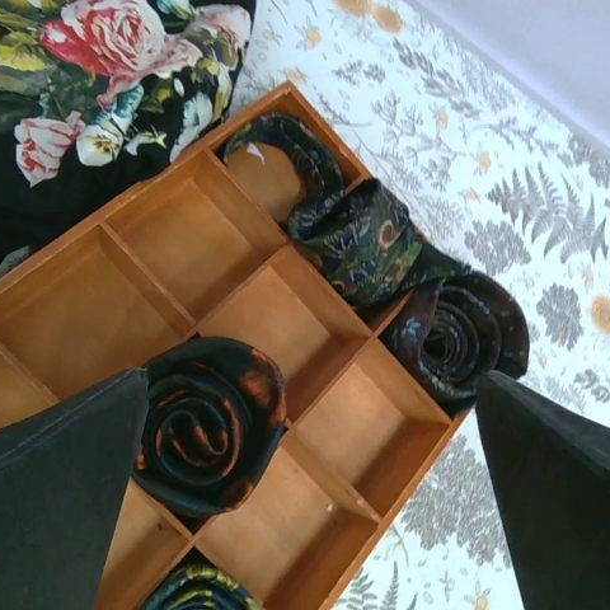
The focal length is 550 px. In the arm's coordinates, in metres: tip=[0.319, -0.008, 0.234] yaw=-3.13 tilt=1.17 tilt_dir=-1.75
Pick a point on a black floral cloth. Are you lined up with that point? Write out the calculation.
Black floral cloth: at (215, 420)
Where the gripper would land if it went straight down: (189, 417)
Offset right in the image ≈ 0.014 m
Offset up in the image ≈ -0.001 m
Image right, in the arm's axes = (cos(yaw), sin(yaw)) = (cos(-3.13), sin(-3.13)) = (-1.000, -0.012)
Image up, in the arm's axes = (-sin(yaw), cos(yaw)) = (0.012, -1.000)
Move = offset right × image right + offset up × image up = 0.014 × (-1.000, -0.012) + (-0.001) × (0.012, -1.000) = (-0.014, 0.001) m
New position = tip + move = (0.319, -0.008) + (-0.014, 0.001) = (0.305, -0.007) m
Distance to move = √((-0.014)² + 0.001²) = 0.014 m
Lined up (within 0.02 m)? 0.014 < 0.02, so yes
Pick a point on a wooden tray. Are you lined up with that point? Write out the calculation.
Wooden tray: at (177, 267)
Where the gripper would land if it went straight down: (189, 417)
Offset right in the image ≈ -0.006 m
Offset up in the image ≈ 0.102 m
Image right, in the arm's axes = (cos(yaw), sin(yaw)) = (cos(-3.13), sin(-3.13)) = (-1.000, -0.012)
Image up, in the arm's axes = (-sin(yaw), cos(yaw)) = (0.012, -1.000)
Move = offset right × image right + offset up × image up = -0.006 × (-1.000, -0.012) + 0.102 × (0.012, -1.000) = (0.007, -0.102) m
New position = tip + move = (0.319, -0.008) + (0.007, -0.102) = (0.326, -0.110) m
Distance to move = √(0.007² + (-0.102)²) = 0.102 m
Lined up (within 0.02 m)? 0.102 ≥ 0.02, so no
